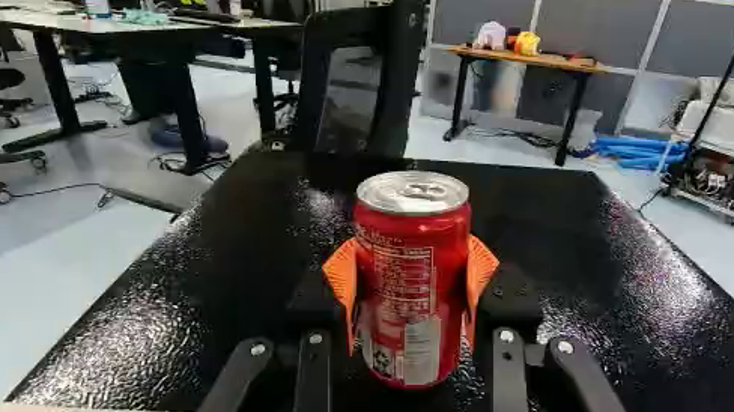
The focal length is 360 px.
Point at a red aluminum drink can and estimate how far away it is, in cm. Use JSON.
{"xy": [412, 214], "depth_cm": 15.8}
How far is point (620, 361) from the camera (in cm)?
22.5
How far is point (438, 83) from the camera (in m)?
3.431
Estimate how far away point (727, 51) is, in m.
2.457
